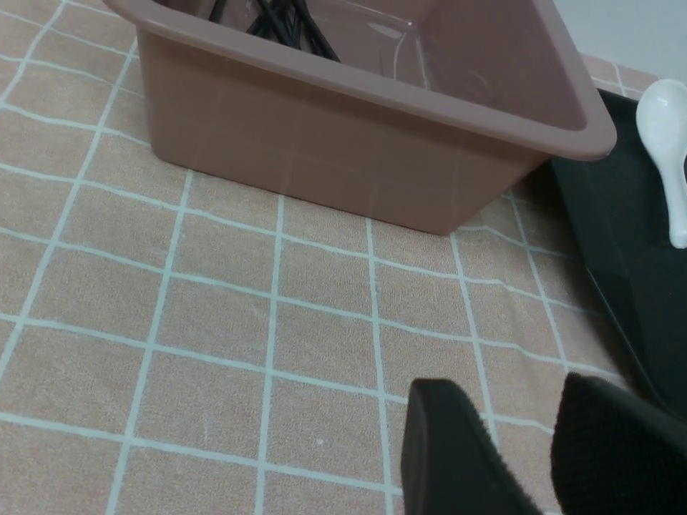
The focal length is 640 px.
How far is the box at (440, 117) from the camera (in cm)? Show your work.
True size ≈ 19.3 cm
Opposite edges: (146, 117), (610, 117)
Size in the image = 610 − 146 = 464 px
Distance from the camera = focal length × true size ÷ size in the image = 640 × 19.3 ÷ 464 = 26.6 cm
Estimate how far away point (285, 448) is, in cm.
23.1
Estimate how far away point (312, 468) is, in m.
0.229
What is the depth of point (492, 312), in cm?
31.0
